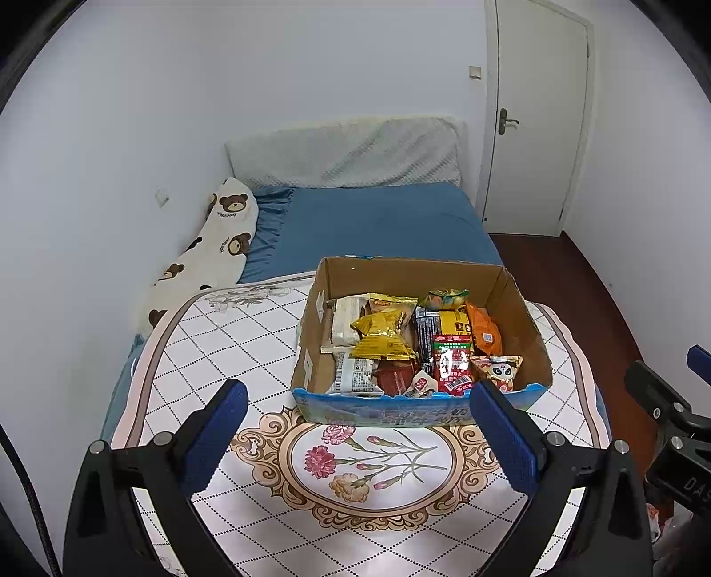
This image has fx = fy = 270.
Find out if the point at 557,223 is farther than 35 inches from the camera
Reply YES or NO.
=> YES
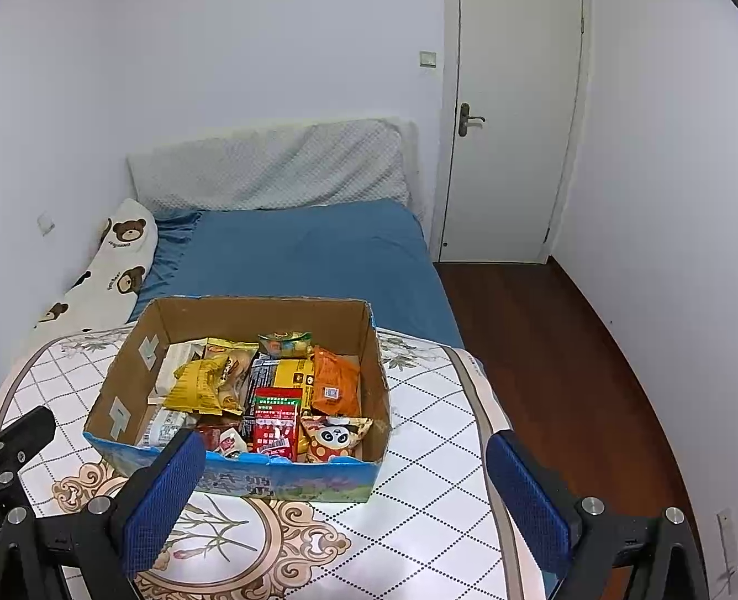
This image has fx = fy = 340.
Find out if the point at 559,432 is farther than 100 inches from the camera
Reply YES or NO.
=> NO
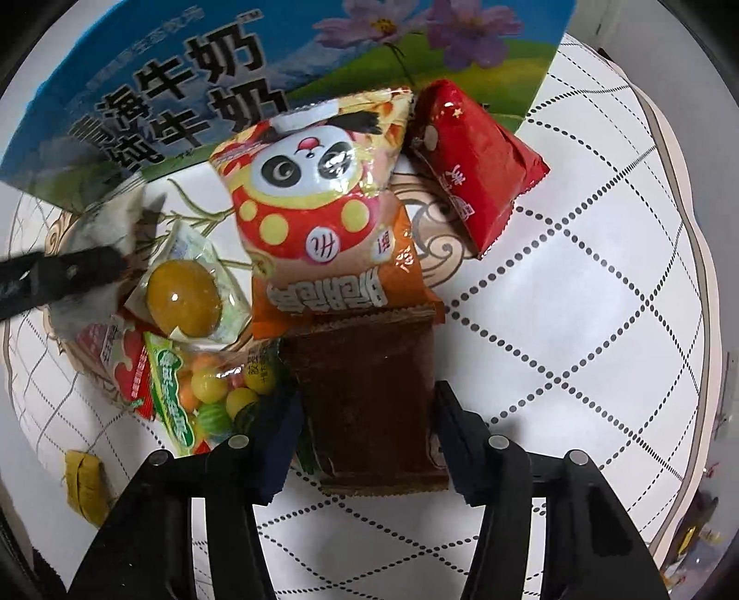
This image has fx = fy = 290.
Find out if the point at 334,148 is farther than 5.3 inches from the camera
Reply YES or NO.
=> NO
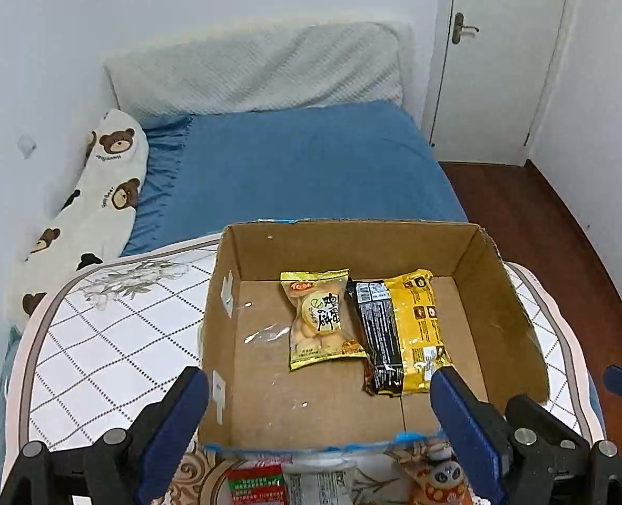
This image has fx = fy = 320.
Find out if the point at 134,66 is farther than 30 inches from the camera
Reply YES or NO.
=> YES
